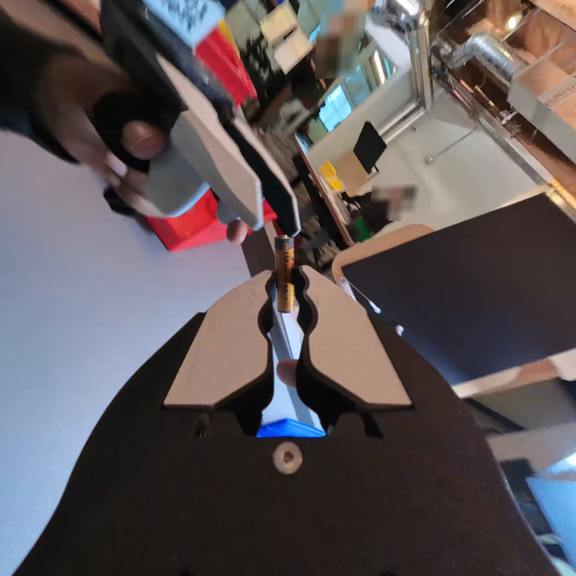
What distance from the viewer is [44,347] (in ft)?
0.722

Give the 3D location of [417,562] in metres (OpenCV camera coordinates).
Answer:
(0.020, 0.043, 0.038)

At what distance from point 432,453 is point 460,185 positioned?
17.122ft

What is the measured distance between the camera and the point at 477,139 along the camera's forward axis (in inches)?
157.59

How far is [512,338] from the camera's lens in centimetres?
42.2

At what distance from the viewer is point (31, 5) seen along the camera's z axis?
0.311 meters

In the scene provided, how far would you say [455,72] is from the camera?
12.112ft

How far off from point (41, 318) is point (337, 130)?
560.6cm

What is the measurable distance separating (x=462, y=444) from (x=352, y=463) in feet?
0.091

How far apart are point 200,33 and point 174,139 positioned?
0.119 meters

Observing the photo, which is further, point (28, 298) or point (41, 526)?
point (28, 298)

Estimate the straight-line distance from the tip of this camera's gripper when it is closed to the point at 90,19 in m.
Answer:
0.603

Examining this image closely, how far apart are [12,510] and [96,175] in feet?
1.233

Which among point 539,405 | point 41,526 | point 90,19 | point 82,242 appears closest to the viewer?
point 41,526

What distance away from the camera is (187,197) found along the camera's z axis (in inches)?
4.73

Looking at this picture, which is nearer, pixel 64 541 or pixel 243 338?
pixel 64 541

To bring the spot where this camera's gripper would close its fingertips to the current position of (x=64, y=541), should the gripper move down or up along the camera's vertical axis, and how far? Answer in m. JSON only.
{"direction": "down", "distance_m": 0.053}

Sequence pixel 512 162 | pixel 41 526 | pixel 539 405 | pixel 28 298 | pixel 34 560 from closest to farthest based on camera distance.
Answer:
pixel 34 560
pixel 41 526
pixel 28 298
pixel 539 405
pixel 512 162

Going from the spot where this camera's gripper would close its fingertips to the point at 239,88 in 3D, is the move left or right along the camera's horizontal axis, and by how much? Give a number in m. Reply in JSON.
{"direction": "left", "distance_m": 0.151}

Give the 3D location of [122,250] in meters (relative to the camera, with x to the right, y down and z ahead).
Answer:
(-0.223, -0.050, 0.325)

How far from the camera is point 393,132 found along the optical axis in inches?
181.74

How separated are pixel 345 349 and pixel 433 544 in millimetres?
45

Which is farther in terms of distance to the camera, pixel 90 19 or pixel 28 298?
pixel 90 19

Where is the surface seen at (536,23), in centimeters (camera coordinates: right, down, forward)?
(298.4, -317.5, 290.5)

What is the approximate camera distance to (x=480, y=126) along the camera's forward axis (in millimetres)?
4002

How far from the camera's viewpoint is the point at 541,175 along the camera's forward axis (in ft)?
11.173

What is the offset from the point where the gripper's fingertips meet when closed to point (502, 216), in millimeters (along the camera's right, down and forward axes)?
(443, -139, 355)
